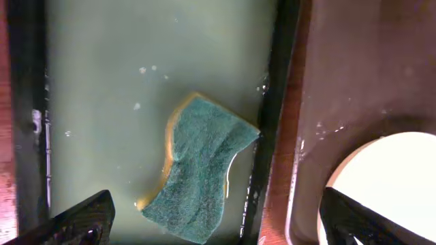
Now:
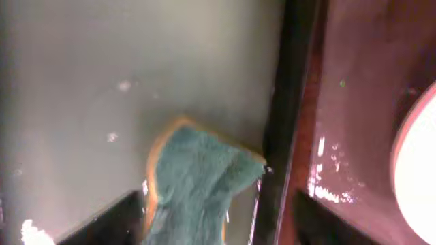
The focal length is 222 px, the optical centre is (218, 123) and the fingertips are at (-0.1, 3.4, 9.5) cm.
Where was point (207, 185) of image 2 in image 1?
[213, 146]
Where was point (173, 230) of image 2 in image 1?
[185, 181]
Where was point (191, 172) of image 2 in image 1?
[201, 135]
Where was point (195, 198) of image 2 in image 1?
[204, 156]
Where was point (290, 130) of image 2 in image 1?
[279, 107]
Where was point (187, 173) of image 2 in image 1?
[198, 135]
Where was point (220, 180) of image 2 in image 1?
[223, 142]
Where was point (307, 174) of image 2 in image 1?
[295, 141]
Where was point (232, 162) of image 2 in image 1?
[233, 128]
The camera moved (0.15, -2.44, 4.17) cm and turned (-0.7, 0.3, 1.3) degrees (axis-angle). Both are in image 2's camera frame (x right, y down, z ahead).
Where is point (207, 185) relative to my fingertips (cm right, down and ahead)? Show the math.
Same point in image 1: (213, 146)
Lens distortion: small
Corrected for the turn = (213, 146) rotated by (0.7, -0.3, -1.3) degrees = (212, 143)
Disparity in y = 143 - 185 = -42 px
Pixels from centre = 143 - 123 = 20 px
Depth = (focal length * move down - pixels from centre * move ahead) / disparity = (222 * (-2.44) - 20 * 4.17) / (-42) = (-541.68 - 83.4) / (-42) = -625.08 / (-42) = 14.9 cm
Right of the camera = (x - centre x) * depth / focal length = (207 - 218) * 14.9 / 222 = -0.7 cm
Down from the camera = (y - centre y) * depth / focal length = (185 - 123) * 14.9 / 222 = 4.2 cm
Offset = (right, down, depth) - fingertips = (-0.7, 4.2, 14.9) - (-0.1, 3.4, 9.5) = (-0.6, 0.8, 5.4) cm
Would closing now pinch that exact spot? no
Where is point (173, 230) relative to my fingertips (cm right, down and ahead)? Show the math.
Same point in image 1: (185, 181)
Lens distortion: small
Corrected for the turn = (185, 181) rotated by (0.7, -0.3, -1.3) degrees = (185, 179)
Disparity in y = 179 - 230 = -51 px
Pixels from centre = 179 - 123 = 56 px
Depth = (focal length * move down - pixels from centre * move ahead) / disparity = (222 * (-2.44) - 56 * 4.17) / (-51) = (-541.68 - 233.52) / (-51) = -775.2 / (-51) = 15.2 cm
Right of the camera = (x - centre x) * depth / focal length = (173 - 218) * 15.2 / 222 = -3.1 cm
Down from the camera = (y - centre y) * depth / focal length = (230 - 123) * 15.2 / 222 = 7.3 cm
Offset = (right, down, depth) - fingertips = (-3.1, 7.3, 15.2) - (-0.1, 3.4, 9.5) = (-3.0, 3.9, 5.7) cm
Would closing now pinch that exact spot? no
